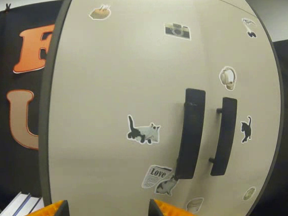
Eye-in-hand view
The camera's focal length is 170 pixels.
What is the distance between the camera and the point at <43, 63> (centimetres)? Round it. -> approx. 66 cm
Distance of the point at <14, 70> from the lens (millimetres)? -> approx. 610 mm
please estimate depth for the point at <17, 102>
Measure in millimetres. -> approx. 609 mm
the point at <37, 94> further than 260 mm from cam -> yes
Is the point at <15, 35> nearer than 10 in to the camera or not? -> no
